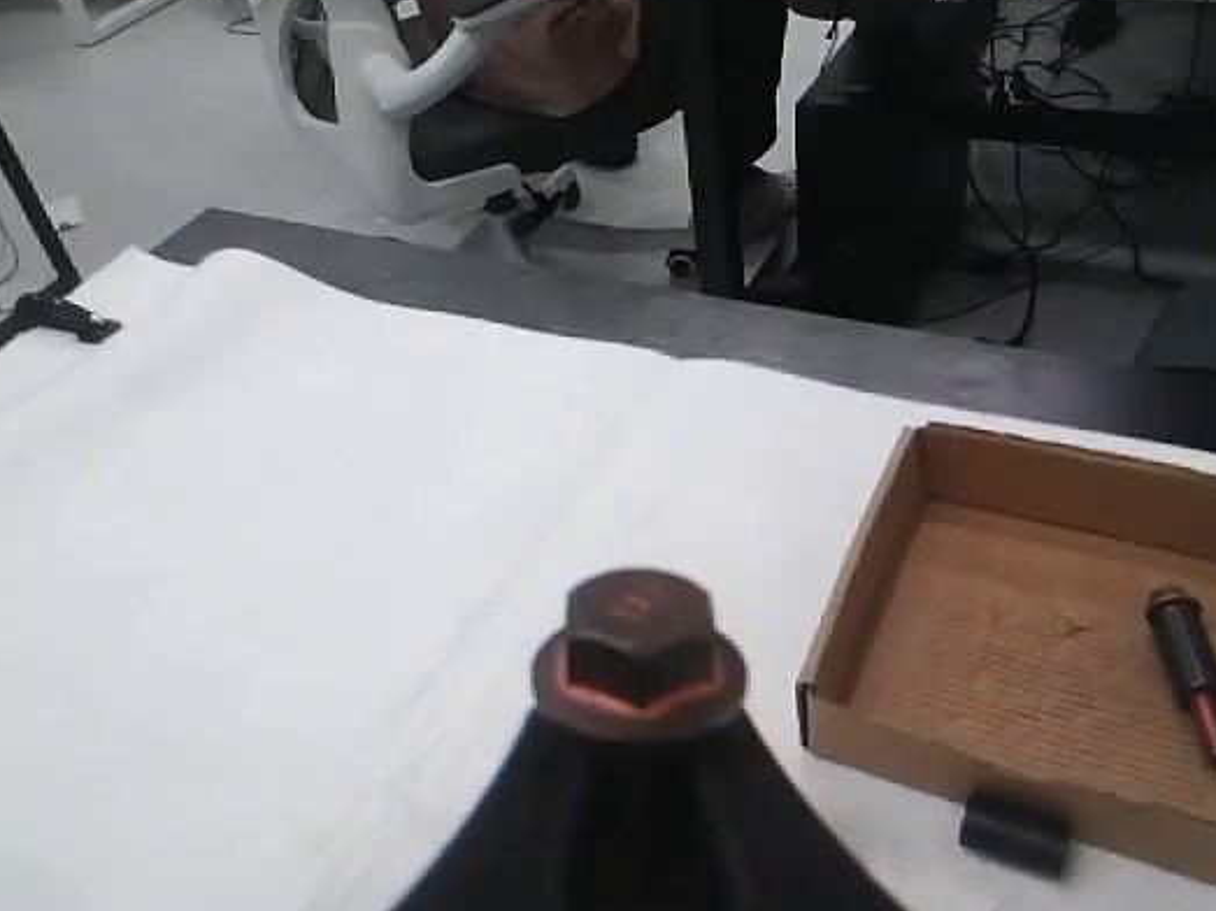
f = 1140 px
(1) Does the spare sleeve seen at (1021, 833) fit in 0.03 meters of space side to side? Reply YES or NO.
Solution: YES
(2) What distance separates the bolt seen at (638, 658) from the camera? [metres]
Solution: roughly 0.101 meters
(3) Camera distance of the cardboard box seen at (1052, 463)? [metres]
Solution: roughly 0.485 meters
